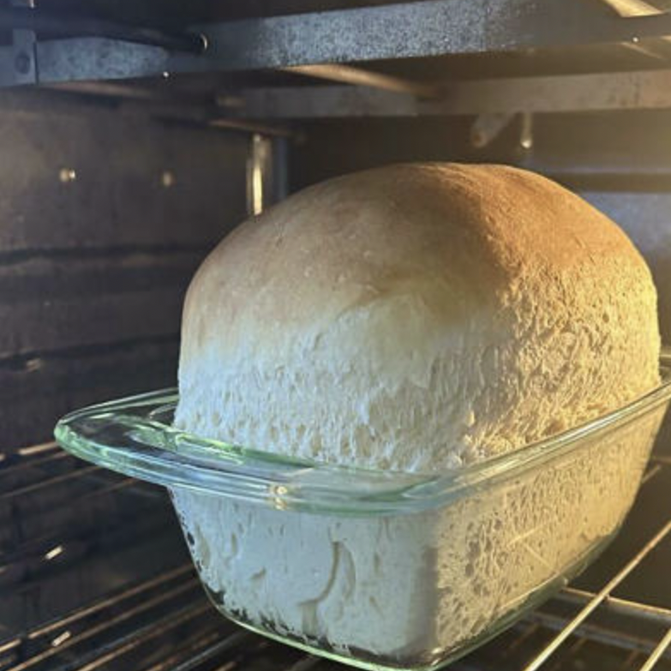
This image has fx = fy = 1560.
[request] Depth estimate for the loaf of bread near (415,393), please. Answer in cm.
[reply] 49.4
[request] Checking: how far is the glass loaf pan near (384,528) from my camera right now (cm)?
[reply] 49.3
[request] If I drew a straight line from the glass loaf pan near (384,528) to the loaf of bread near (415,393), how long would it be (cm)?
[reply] 4.4
